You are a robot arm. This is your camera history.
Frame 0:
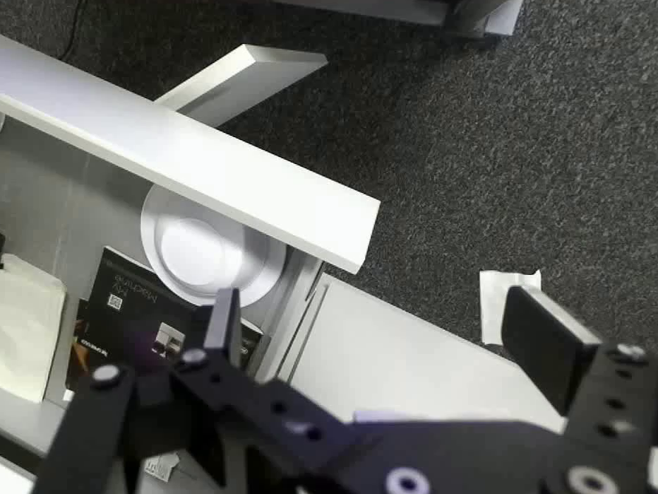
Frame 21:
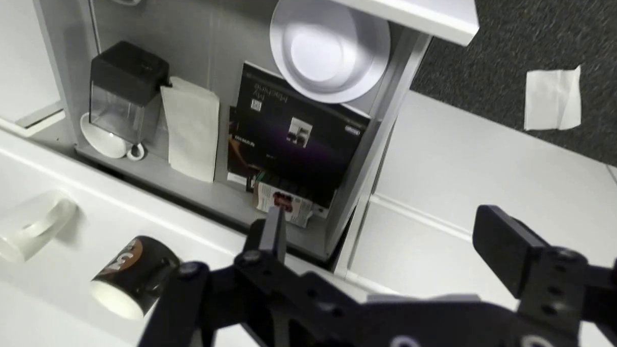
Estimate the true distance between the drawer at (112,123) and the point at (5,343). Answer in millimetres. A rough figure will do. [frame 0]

397

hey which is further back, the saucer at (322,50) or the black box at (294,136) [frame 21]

black box

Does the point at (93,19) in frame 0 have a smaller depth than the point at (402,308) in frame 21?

No

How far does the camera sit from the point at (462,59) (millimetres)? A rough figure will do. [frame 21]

1066

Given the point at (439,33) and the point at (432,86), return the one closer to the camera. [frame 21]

point at (439,33)

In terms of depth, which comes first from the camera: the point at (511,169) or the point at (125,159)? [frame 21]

point at (125,159)

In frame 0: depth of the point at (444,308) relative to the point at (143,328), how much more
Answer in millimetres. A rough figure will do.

684

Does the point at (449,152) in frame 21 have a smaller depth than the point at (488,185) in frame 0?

Yes

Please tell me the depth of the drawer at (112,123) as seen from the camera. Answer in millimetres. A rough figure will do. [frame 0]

378

